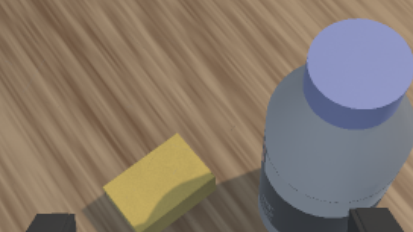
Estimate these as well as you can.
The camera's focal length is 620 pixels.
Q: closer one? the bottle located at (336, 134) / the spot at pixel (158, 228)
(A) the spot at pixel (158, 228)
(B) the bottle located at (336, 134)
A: B
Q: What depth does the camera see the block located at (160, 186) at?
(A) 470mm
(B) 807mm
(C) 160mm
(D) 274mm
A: D
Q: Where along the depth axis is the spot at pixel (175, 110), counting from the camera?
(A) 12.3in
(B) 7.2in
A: A
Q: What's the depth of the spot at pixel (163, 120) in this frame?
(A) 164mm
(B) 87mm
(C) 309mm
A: C
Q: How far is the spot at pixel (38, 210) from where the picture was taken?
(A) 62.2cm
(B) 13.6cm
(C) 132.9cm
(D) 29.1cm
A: D
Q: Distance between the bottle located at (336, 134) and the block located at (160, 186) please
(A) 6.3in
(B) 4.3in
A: B
